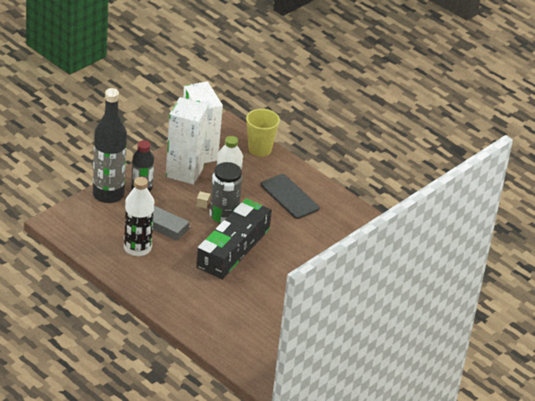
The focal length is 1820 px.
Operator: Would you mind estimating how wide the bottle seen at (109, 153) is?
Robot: 0.07 m or so.
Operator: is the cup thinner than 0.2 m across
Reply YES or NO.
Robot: YES
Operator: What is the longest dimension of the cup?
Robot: around 0.12 m
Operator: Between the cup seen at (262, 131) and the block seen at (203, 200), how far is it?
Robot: Roughly 0.25 m in a straight line.
